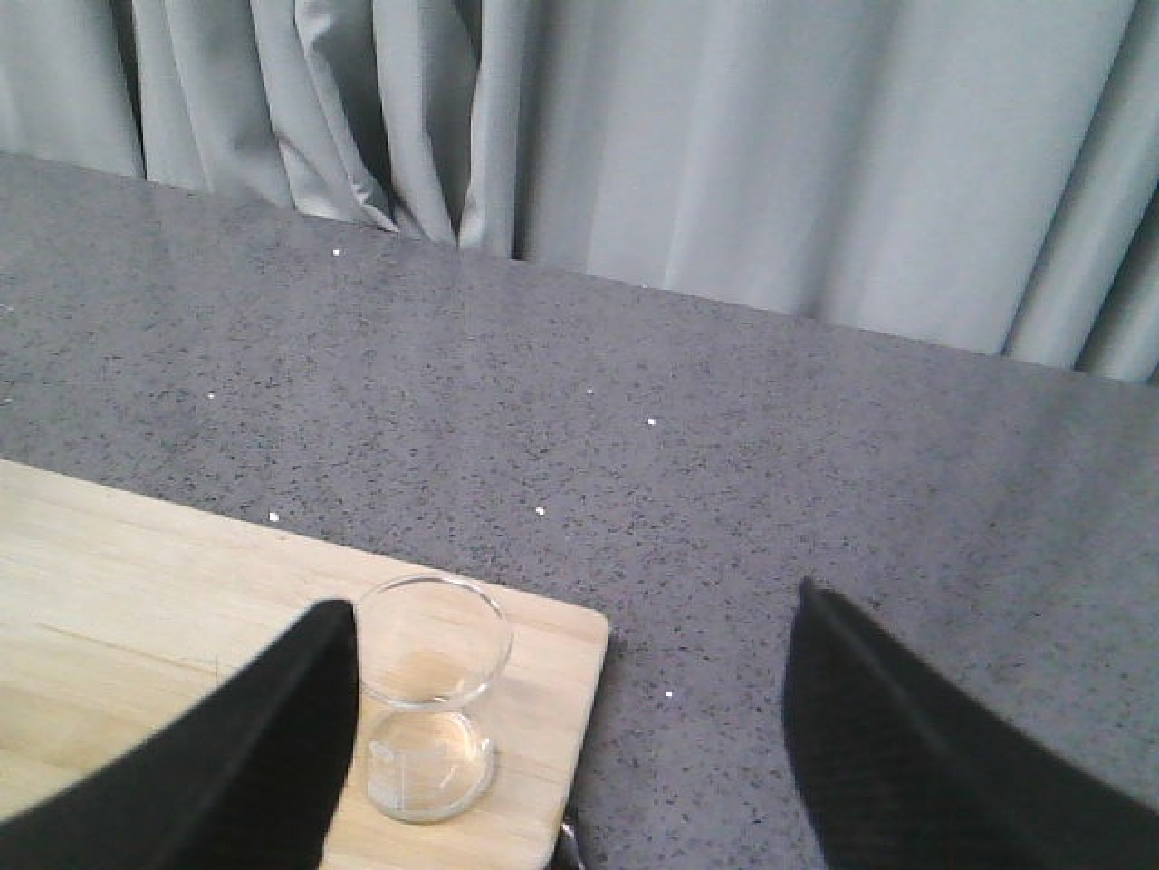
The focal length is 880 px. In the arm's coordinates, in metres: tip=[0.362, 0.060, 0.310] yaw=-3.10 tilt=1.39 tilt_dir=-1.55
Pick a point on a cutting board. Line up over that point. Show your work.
Cutting board: at (138, 599)
Where the gripper would land: below the image
Gap right in the image ≈ -0.151 m
Gap up in the image ≈ 0.166 m
Image right, in the arm's axes = (cos(yaw), sin(yaw)) = (cos(-3.10), sin(-3.10)) = (-0.999, -0.042)
Image up, in the arm's axes = (-sin(yaw), cos(yaw)) = (0.042, -0.999)
Move = gap right · image right + gap up · image up = -0.151 · (-0.999, -0.042) + 0.166 · (0.042, -0.999) = (0.158, -0.159) m
Target = tip + move = (0.362, 0.060) + (0.158, -0.159) = (0.520, -0.099) m
Length of the move = √(0.158² + (-0.159)²) = 0.224 m
Lined up to begin with (within 0.02 m)? 0.224 ≥ 0.02, so no
